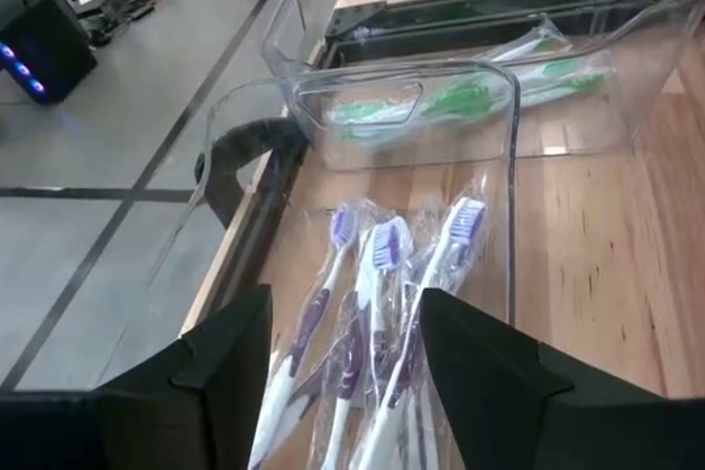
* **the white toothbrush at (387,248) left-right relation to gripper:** Right.
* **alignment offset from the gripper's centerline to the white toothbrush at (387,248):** 3.2 centimetres right; 3.6 centimetres down.
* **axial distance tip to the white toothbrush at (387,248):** 13.8 centimetres.
